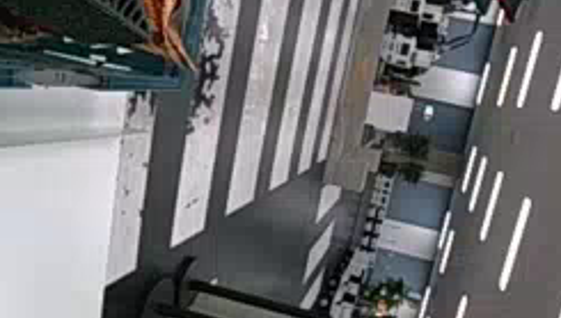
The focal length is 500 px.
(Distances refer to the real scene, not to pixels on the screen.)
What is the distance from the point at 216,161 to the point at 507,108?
25.481 ft

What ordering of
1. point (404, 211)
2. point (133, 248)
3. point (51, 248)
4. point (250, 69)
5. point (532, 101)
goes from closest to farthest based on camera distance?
point (51, 248)
point (133, 248)
point (250, 69)
point (532, 101)
point (404, 211)

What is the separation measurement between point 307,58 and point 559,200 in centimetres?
293.5

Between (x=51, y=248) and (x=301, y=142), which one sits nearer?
(x=51, y=248)

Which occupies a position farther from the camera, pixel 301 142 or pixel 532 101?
pixel 532 101

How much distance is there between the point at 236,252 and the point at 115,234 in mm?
1720

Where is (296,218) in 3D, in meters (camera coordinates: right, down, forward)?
(0.193, 0.673, 5.579)

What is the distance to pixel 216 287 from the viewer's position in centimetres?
294.6

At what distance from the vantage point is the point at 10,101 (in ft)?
1.633

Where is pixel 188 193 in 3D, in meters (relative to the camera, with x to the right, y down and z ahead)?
(-0.488, 0.191, 2.769)

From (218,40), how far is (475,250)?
7.359 meters

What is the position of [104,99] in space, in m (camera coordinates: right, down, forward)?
(-0.208, -0.070, 0.626)

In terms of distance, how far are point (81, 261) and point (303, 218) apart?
5.379 meters

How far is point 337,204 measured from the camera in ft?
28.674

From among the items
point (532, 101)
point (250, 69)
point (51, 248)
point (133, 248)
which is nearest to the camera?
point (51, 248)

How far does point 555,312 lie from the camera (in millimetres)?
4130

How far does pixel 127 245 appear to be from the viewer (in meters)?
2.276

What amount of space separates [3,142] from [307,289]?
7476 mm

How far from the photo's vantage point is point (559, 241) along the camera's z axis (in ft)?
14.663

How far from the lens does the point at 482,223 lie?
8.592 metres

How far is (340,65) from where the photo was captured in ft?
19.566

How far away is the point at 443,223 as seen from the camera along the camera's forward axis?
14.654 metres

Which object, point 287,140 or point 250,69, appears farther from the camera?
point 287,140
